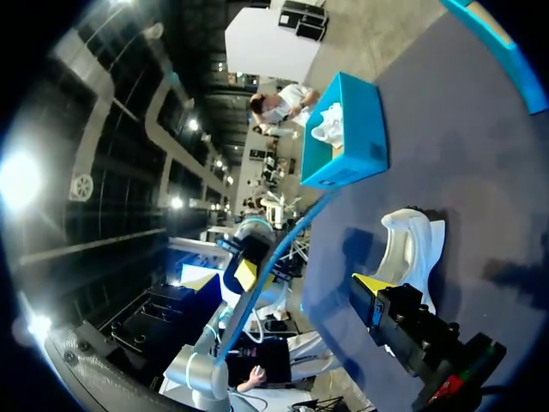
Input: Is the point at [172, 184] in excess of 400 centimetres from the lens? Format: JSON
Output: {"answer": true}
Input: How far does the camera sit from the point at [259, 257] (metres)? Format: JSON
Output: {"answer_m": 0.282}
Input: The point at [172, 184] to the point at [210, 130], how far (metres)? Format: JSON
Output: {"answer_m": 3.138}
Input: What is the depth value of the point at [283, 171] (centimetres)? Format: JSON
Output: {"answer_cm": 637.8}
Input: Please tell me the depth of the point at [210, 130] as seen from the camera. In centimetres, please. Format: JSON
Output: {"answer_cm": 705.8}
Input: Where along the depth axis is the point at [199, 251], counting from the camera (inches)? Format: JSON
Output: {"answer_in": 240.4}
